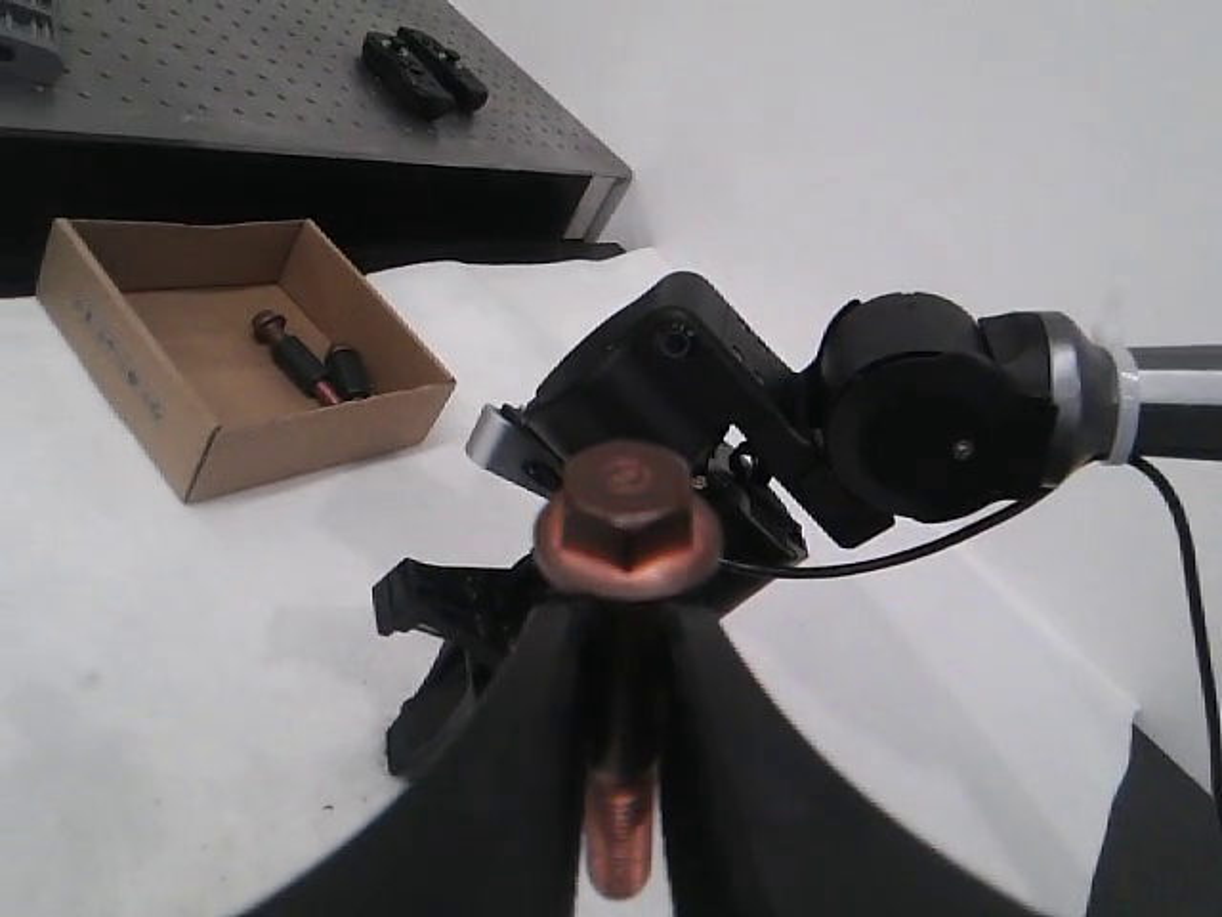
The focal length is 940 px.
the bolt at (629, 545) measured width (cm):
1.9
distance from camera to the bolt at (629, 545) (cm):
9.3
